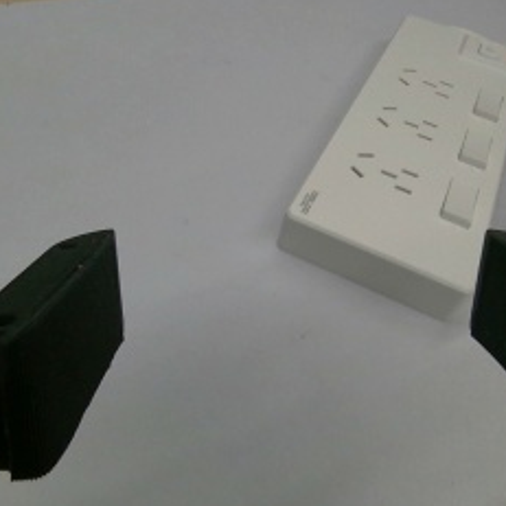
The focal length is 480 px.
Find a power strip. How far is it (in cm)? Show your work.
Position in the image: (391, 209)
Edge pixels: (338, 129), (495, 191)
Span in the image = √((495 - 338)² + (191 - 129)²) = 169 px
Real span ≈ 8.3 cm
Distance from the camera = focal length × real span / span in the image = 480 × 8.3 / 169 = 23.6 cm
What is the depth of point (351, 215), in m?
0.21
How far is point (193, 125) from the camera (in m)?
0.28
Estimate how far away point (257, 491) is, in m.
0.17
